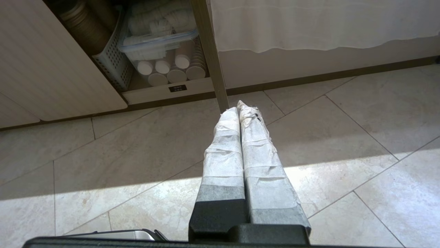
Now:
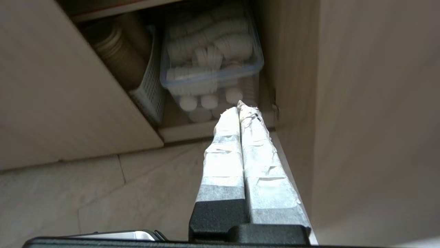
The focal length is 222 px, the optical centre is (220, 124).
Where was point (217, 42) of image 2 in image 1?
[168, 17]
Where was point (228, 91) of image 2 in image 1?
[176, 57]
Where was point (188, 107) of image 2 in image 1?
[145, 71]
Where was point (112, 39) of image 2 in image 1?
[76, 10]
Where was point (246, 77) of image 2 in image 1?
[188, 42]
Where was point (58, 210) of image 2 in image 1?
[37, 161]
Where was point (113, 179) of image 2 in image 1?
[85, 136]
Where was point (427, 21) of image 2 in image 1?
out of view
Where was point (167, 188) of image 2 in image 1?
[128, 142]
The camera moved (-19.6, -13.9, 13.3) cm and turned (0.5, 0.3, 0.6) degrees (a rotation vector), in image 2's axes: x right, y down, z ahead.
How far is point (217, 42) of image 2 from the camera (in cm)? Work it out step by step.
Same point in image 1: (168, 17)
Lens distortion: small
Corrected for the turn = (168, 17) rotated by (-0.5, -0.3, -0.6) degrees = (166, 20)
Disparity in x = 166 - 217 = -51 px
Pixels from centre = 166 - 220 = -54 px
Depth = (focal length × move right - pixels from centre × move ahead) / disparity = (222 × (-19.6) - (-54) × 13.3) / (-51) = (-4351.2 - (-718.2)) / (-51) = -3633 / (-51) = 71.2 cm
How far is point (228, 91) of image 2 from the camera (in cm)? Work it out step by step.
Same point in image 1: (176, 57)
Lens distortion: small
Corrected for the turn = (176, 57) rotated by (-0.5, -0.3, -0.6) degrees = (174, 60)
Disparity in x = 174 - 228 = -54 px
Pixels from centre = 174 - 220 = -46 px
Depth = (focal length × move right - pixels from centre × move ahead) / disparity = (222 × (-19.6) - (-46) × 13.3) / (-54) = (-4351.2 - (-611.8)) / (-54) = -3739.4 / (-54) = 69.2 cm
